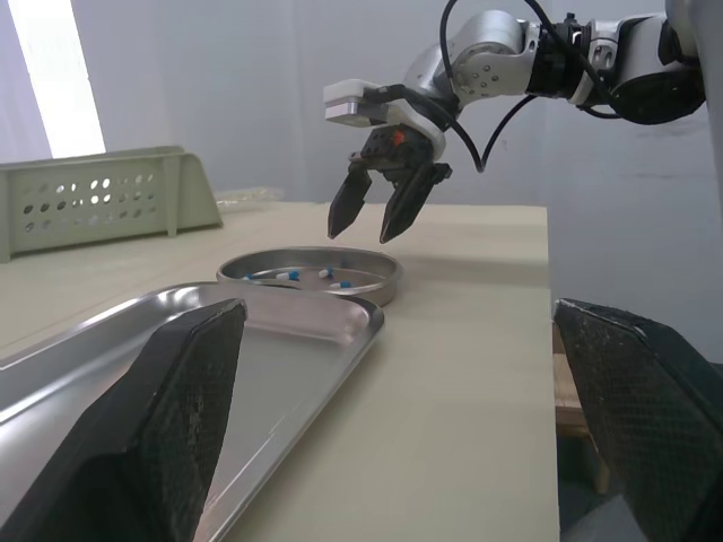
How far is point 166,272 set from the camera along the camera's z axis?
0.481 meters

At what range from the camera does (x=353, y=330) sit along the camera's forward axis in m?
0.308

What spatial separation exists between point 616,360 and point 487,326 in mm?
252

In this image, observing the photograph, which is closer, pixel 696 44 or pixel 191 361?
pixel 191 361

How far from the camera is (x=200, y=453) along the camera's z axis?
0.238ft

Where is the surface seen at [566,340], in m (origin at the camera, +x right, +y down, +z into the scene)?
(0.044, 0.015, 0.097)

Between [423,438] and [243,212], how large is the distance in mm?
630

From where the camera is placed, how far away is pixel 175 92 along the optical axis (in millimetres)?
850

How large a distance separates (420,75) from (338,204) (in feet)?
0.464

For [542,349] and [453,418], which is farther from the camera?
[542,349]

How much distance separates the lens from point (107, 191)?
591 mm

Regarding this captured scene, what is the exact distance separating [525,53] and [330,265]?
0.255 metres

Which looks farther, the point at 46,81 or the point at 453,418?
the point at 46,81

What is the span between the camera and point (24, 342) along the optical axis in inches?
13.18

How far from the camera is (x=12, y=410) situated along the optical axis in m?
0.251

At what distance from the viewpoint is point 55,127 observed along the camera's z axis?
1.002m

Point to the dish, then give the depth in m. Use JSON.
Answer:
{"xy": [311, 277], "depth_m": 0.432}

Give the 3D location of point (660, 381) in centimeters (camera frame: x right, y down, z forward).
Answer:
(4.5, 1.7, 6.7)
